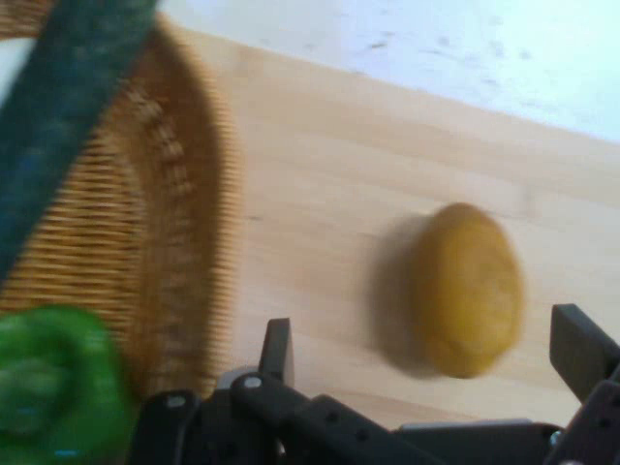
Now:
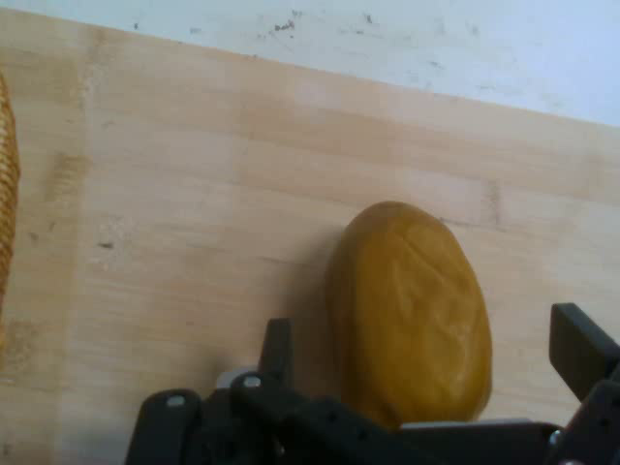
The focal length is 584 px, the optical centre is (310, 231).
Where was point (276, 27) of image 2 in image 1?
[372, 45]
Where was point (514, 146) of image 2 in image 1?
[548, 154]
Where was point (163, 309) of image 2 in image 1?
[299, 267]
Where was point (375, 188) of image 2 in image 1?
[445, 184]
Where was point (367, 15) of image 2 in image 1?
[444, 38]
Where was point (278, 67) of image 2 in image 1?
[375, 83]
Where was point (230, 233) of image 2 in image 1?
[342, 215]
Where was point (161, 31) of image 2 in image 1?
[287, 49]
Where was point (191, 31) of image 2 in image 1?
[309, 49]
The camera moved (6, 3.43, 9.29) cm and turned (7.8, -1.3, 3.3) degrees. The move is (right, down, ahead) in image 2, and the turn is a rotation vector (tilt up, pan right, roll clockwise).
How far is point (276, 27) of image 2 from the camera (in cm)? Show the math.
Match in image 1: (372, 45)
Lens distortion: small
With the camera's turn undone = (372, 45) rotated by (-7.8, 1.3, -3.3) degrees = (375, 126)
Shift in x = 375 - 276 = 99 px
Pixels from centre = 375 - 310 = 65 px
Depth = (focal length * move right - pixels from centre * move ahead) / shift = (584 * 6 - 65 * 9.29) / 99 = (3504 - 603.85) / 99 = 2900.15 / 99 = 29.3 cm
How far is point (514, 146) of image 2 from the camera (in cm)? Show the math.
Match in image 1: (548, 154)
Lens distortion: small
With the camera's turn undone = (548, 154) rotated by (-7.8, 1.3, -3.3) degrees = (559, 220)
Shift in y = 220 - 146 = 74 px
Pixels from centre = 220 - 231 = -11 px
Depth = (focal length * move down - pixels from centre * move ahead) / shift = (584 * 3.43 - (-11) * 9.29) / 74 = (2003.12 - (-102.19)) / 74 = 2105.31 / 74 = 28.5 cm
